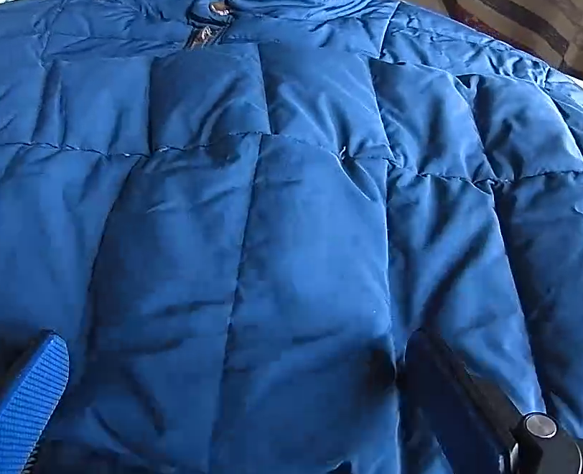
The large blue quilted jacket at [235, 187] is less than 7 inches from camera, true?
Answer:
yes
The spot at pixel [80, 146] is less than 14 inches from camera, true?
Answer:
yes
The spot at pixel [352, 57] is less than 3 inches from camera, true?
Answer:
no
The spot at pixel [364, 275] is less than 9 inches from camera, true?
Answer:
yes
The spot at pixel [413, 178] is less than 9 inches from camera, true?
Answer:
yes
The spot at pixel [352, 241] is less than 12 inches from camera, true?
Answer:
yes
